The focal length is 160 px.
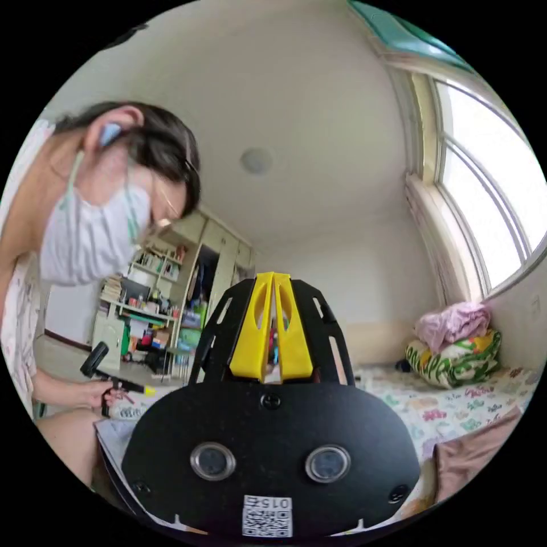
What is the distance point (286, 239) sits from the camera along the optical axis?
11.296 feet

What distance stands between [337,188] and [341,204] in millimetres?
334

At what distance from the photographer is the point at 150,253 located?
7.691 feet

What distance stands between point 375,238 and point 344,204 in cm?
75.3

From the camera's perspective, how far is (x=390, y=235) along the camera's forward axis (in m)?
2.169

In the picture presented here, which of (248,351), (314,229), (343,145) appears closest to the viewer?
(248,351)

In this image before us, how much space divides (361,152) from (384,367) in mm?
2704

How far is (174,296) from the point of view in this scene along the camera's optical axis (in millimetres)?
2498

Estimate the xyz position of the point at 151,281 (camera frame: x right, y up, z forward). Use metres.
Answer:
(-2.153, -0.062, 2.338)

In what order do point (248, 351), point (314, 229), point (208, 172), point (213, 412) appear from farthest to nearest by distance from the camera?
point (314, 229) > point (208, 172) > point (248, 351) > point (213, 412)

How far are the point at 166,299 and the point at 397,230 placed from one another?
13.382 ft

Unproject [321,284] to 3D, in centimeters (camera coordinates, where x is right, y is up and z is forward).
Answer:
(76.5, -10.5, 258.9)

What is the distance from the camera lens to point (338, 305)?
2287mm

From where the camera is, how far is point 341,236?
106.73 inches

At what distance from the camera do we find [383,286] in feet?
6.548

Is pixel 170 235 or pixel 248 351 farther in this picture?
pixel 170 235

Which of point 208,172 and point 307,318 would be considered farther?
point 208,172

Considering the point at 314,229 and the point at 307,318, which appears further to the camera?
the point at 314,229

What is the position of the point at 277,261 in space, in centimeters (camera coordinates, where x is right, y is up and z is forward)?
(4.1, 32.8, 333.3)

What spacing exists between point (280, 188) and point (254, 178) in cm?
42.3

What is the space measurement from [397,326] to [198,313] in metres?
3.071

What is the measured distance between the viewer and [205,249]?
2.832 metres

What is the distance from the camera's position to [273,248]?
3552 mm
